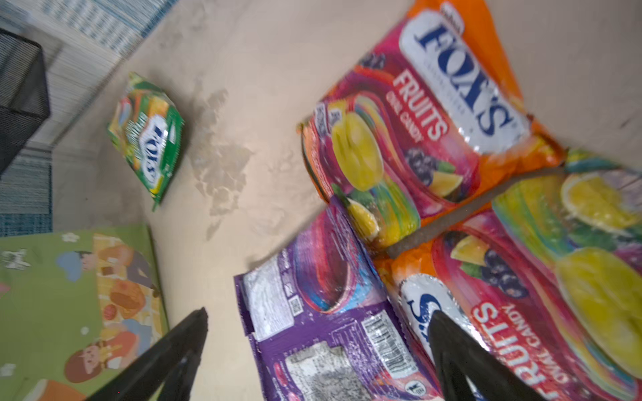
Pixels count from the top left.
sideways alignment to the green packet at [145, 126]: 21.6 centimeters to the left
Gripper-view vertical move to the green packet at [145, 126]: Up
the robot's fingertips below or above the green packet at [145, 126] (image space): Below
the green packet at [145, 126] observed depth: 28.9 centimeters
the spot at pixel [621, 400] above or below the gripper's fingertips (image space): Below
